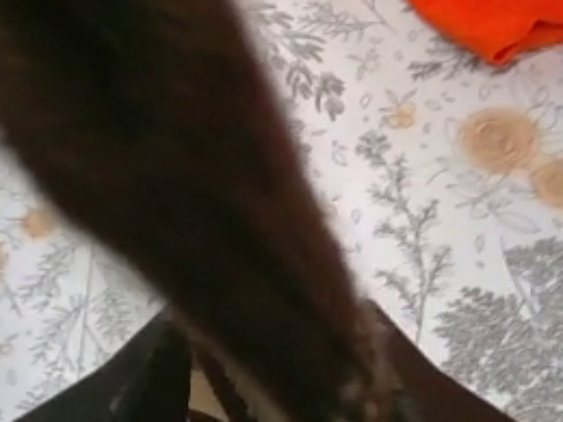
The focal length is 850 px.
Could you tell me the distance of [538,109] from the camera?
0.437 m

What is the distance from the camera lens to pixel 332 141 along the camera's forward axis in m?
0.455

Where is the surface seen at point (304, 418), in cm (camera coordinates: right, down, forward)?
(0.2, 2.3, 9.2)

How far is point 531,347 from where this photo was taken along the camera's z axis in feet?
1.236

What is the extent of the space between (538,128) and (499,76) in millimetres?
39

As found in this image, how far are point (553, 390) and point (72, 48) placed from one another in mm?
332

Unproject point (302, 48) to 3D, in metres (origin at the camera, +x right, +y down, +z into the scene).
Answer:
(0.012, -0.094, 0.492)

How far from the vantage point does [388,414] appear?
98 mm

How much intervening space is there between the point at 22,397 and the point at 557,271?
0.264 meters

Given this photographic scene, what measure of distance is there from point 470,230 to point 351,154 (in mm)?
76

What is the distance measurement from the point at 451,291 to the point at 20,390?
21.6cm

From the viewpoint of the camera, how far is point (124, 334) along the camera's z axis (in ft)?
1.390

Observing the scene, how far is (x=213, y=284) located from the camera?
8.4 cm

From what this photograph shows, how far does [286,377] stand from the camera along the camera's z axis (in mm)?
90

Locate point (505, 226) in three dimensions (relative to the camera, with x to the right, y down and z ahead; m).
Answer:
(0.107, 0.007, 0.408)

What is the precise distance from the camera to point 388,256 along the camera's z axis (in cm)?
41.4

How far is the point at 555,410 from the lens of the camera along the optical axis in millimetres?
361
